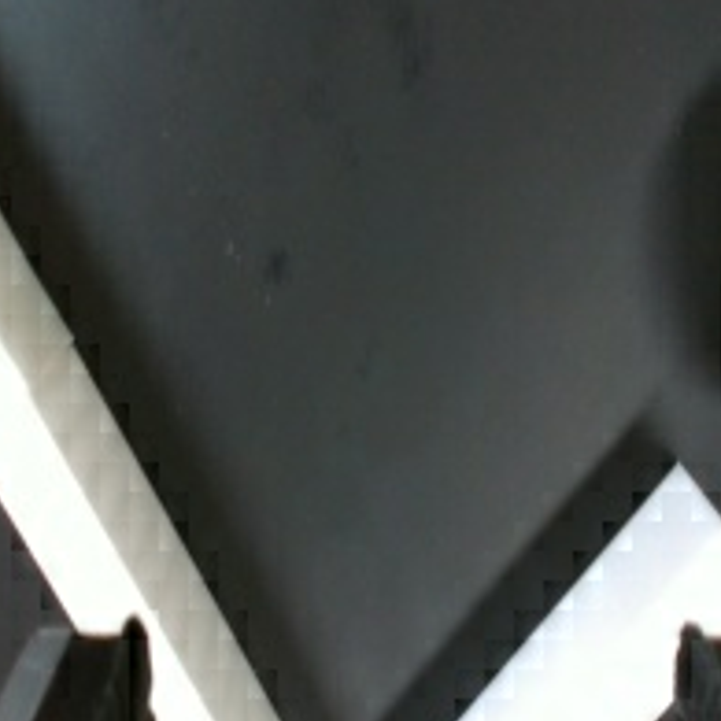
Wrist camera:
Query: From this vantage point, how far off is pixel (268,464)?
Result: roughly 20.9cm
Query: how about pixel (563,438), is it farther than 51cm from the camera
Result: no
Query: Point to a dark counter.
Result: (360,293)
